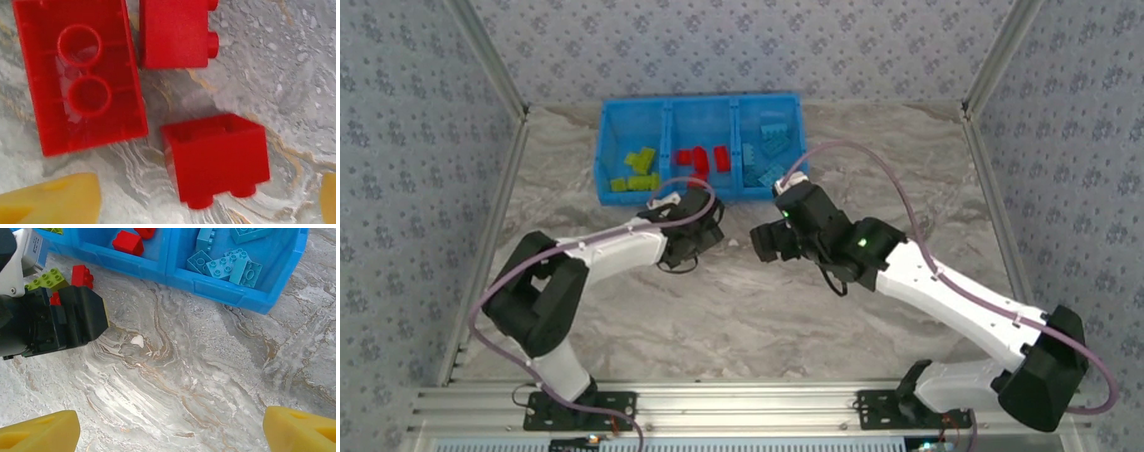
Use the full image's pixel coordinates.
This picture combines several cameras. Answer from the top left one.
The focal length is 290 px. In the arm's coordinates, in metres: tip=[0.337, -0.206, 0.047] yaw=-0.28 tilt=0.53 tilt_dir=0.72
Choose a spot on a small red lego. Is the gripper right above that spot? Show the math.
Small red lego: at (216, 159)
Where the gripper would land: (208, 188)
Gap right in the picture ≈ 0.002 m
Gap up in the picture ≈ 0.010 m
Picture right, in the arm's axes = (cos(yaw), sin(yaw)) = (cos(-0.28), sin(-0.28)) = (0.961, -0.276)
Picture up, in the arm's axes = (-sin(yaw), cos(yaw)) = (0.276, 0.961)
Move = gap right * picture right + gap up * picture up = 0.002 * (0.961, -0.276) + 0.010 * (0.276, 0.961) = (0.005, 0.009) m
Target = tip + move = (0.337, -0.206) + (0.005, 0.009) = (0.342, -0.197) m
Distance to move = sqrt(0.005^2 + 0.009^2) = 0.010 m
Lined up (within 0.02 m)? 0.010 < 0.02, so yes
